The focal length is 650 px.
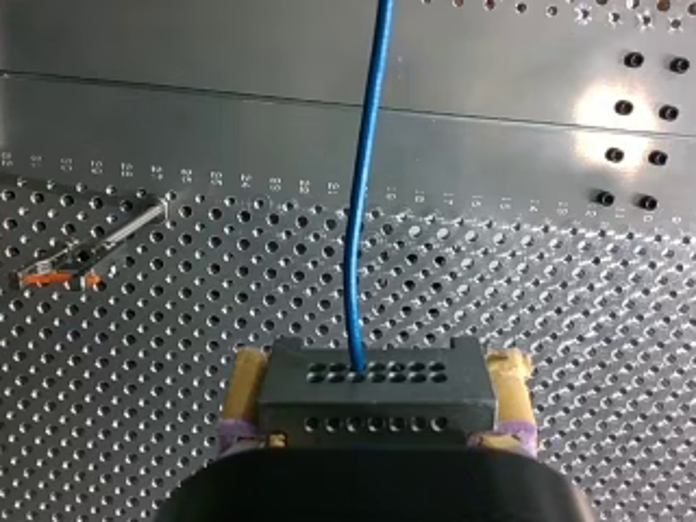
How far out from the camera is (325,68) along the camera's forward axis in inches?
16.87

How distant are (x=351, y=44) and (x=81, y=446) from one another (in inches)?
14.21

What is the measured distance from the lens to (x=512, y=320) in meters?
0.478

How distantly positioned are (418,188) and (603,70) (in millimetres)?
140

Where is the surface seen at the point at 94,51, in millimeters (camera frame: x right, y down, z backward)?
(-161, -134, -429)

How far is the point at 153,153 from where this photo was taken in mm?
447

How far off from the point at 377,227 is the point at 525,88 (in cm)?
13.4

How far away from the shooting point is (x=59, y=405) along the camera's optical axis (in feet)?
1.645

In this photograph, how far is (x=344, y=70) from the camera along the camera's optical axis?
42.9 centimetres

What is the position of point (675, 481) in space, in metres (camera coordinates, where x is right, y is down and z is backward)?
(0.261, 0.176, -0.511)

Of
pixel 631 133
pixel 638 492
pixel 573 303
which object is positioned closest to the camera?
pixel 631 133

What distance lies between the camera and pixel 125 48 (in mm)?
428

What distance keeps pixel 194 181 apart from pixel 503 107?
21.3cm

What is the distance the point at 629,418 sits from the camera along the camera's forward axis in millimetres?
496

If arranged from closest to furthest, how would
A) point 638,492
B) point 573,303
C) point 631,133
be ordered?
point 631,133 → point 573,303 → point 638,492

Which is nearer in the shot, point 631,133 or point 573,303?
point 631,133

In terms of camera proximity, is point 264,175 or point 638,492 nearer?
point 264,175

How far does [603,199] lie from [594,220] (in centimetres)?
1.7

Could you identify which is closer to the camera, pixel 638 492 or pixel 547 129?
pixel 547 129

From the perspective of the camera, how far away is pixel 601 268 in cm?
46.3

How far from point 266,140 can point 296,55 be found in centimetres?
5.8

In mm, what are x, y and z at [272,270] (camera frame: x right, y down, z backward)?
(-54, 7, -473)

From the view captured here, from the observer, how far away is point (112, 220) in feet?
1.516
